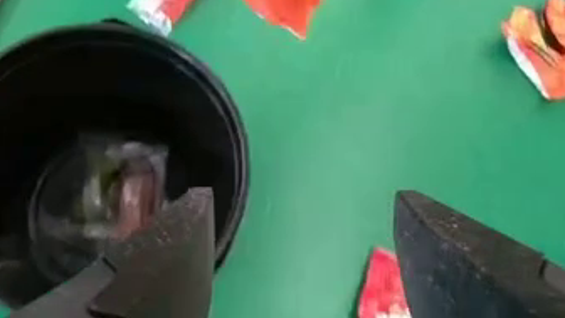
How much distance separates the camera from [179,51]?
27.4cm

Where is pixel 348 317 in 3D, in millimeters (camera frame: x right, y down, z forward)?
(43, 103, 368)

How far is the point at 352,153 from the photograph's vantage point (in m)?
0.40

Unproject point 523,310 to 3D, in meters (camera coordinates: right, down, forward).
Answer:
(0.028, 0.018, 0.067)

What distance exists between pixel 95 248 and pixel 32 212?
0.158ft

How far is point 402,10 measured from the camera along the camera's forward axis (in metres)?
0.45

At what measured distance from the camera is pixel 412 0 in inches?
17.84

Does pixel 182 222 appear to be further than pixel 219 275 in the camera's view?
No

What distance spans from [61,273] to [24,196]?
0.05 metres

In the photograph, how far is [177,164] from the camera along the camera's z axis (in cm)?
35.4

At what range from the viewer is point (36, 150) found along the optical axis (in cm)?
33.0

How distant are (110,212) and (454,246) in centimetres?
28.6

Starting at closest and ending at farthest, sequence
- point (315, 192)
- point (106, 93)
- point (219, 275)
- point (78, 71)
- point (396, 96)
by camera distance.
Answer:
point (78, 71) → point (106, 93) → point (219, 275) → point (315, 192) → point (396, 96)

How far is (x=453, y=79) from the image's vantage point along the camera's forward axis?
0.44 m

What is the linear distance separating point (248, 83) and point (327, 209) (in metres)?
0.11

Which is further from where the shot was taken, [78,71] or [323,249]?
[323,249]

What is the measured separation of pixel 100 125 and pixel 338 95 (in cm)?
17.6

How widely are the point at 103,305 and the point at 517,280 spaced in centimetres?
5.1

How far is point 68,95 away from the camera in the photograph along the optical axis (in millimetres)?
312

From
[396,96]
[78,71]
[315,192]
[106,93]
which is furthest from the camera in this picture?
[396,96]

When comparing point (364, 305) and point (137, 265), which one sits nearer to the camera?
point (137, 265)

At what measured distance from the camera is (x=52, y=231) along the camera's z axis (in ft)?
1.10

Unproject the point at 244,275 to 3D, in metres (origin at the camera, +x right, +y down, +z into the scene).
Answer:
(-0.025, 0.075, 0.363)
